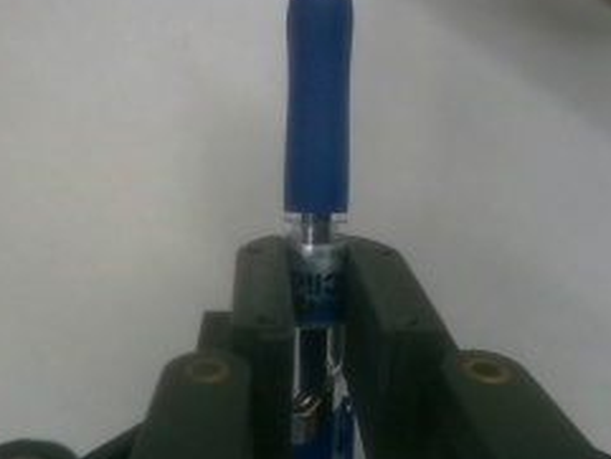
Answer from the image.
**Question:** Looking at this photo, what's the depth of the spot at 310,87, in m?
**Answer:** Around 0.081 m

**Question:** How far into the scene is the spot at 280,3, counting from the camera, in m?
**Answer:** Around 0.163 m

**Question:** what depth is the spot at 90,249 at
In m, please.
**Answer:** Around 0.147 m

**Question:** What's the camera depth reading for the spot at 191,272, in m?
**Answer:** Around 0.146 m

